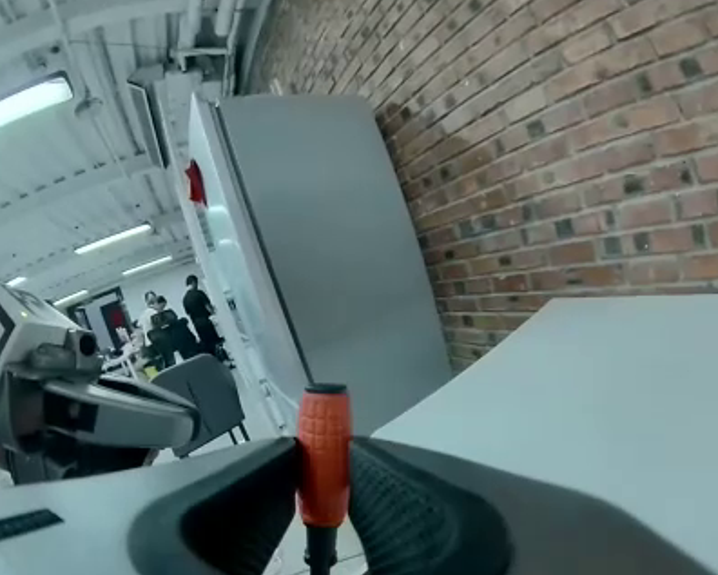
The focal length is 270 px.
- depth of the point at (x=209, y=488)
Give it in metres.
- Roughly 0.057 metres.
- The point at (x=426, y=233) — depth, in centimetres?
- Roughly 94.5 centimetres.
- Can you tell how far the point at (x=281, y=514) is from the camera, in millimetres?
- 84 millimetres or so.
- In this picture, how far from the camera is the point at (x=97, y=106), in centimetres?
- About 109.9 centimetres.
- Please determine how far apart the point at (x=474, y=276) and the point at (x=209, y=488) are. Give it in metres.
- The distance is about 0.888 metres.
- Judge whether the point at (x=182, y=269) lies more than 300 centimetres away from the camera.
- yes
